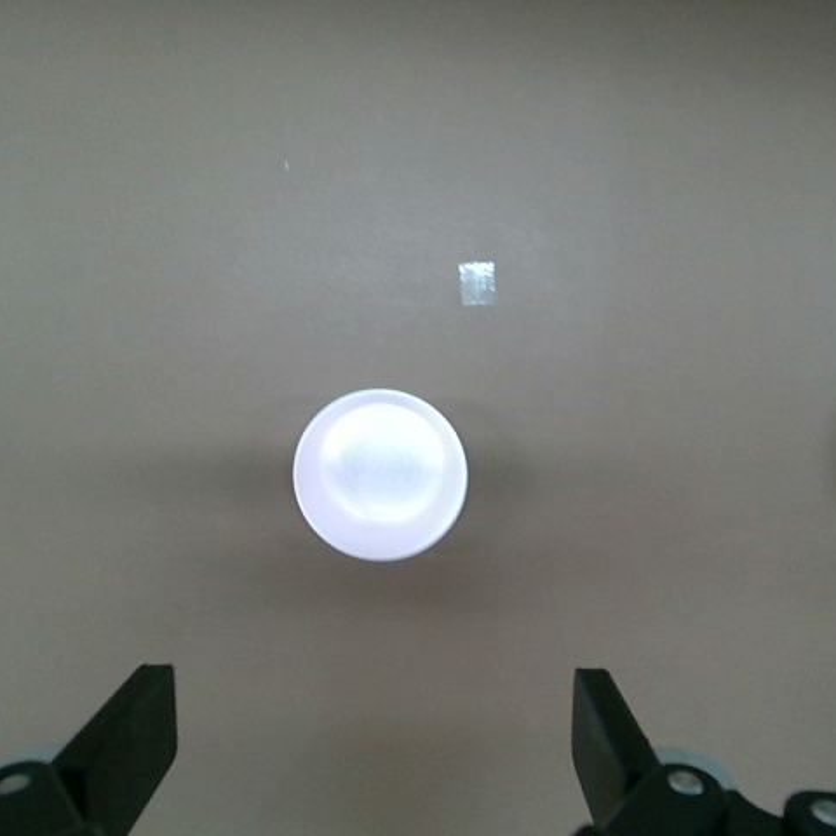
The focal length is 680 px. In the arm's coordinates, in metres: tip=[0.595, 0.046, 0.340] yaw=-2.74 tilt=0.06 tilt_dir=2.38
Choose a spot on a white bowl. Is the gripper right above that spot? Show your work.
White bowl: pixel (382, 471)
Going straight down, the gripper lands at: (394, 441)
Error right in the image ≈ -0.009 m
Error up in the image ≈ -0.022 m
Image right, in the arm's axes = (cos(yaw), sin(yaw)) = (cos(-2.74), sin(-2.74)) = (-0.920, -0.391)
Image up, in the arm's axes = (-sin(yaw), cos(yaw)) = (0.391, -0.920)
Move = error right * image right + error up * image up = -0.009 * (-0.920, -0.391) + (-0.022) * (0.391, -0.920) = (0.000, 0.024) m
Target = tip + move = (0.595, 0.046) + (0.000, 0.024) = (0.595, 0.070) m
Length of the move = sqrt(0.000^2 + 0.024^2) = 0.024 m
Lined up (within 0.02 m)? 0.024 >= 0.02, so no
